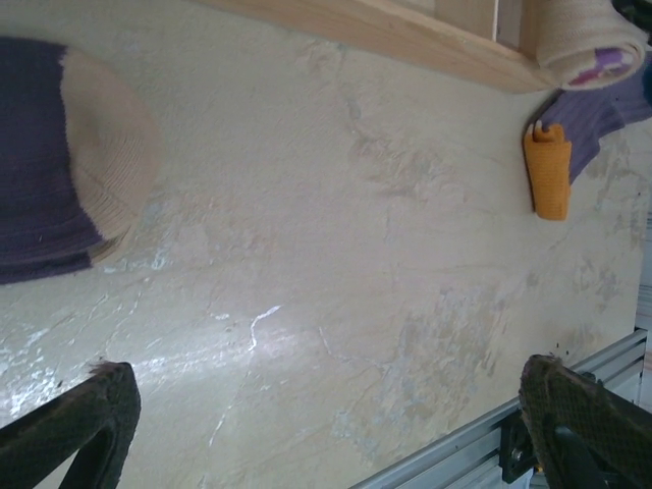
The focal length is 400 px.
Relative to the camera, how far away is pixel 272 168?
0.22 metres

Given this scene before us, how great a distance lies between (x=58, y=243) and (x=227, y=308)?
0.290 feet

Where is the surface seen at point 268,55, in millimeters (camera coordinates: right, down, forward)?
(-28, -98, 209)

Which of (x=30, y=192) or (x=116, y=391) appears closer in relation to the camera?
(x=116, y=391)

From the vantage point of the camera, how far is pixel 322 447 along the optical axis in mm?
263

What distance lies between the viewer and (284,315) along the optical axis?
0.23 meters

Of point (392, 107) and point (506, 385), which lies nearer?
point (392, 107)

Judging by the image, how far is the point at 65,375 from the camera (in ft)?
0.56

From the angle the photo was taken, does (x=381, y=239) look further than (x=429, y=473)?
No

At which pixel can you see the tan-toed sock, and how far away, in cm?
(76, 157), 14.9 cm

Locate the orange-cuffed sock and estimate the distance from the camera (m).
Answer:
(555,168), 0.346 m

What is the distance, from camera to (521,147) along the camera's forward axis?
35.8 centimetres

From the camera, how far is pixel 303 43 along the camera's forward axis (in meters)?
0.22

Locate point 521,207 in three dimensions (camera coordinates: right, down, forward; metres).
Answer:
(0.187, -0.032, 0.371)

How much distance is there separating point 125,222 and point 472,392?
0.33 meters

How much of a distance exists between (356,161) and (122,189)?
14.4 centimetres

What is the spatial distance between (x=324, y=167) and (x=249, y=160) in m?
0.05

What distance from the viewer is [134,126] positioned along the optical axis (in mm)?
156

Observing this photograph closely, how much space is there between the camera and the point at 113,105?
15.7 centimetres
